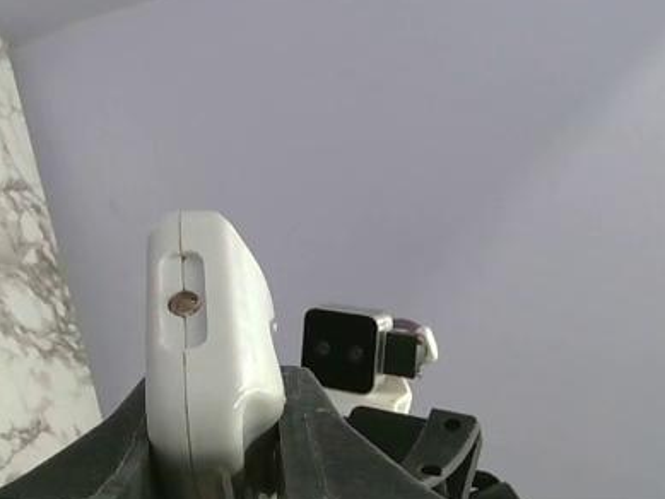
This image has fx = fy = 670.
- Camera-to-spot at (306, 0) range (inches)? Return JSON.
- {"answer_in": 35.5}
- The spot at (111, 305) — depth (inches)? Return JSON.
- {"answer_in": 32.5}
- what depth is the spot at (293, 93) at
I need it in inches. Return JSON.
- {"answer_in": 34.6}
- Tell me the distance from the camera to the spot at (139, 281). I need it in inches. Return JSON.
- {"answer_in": 32.8}
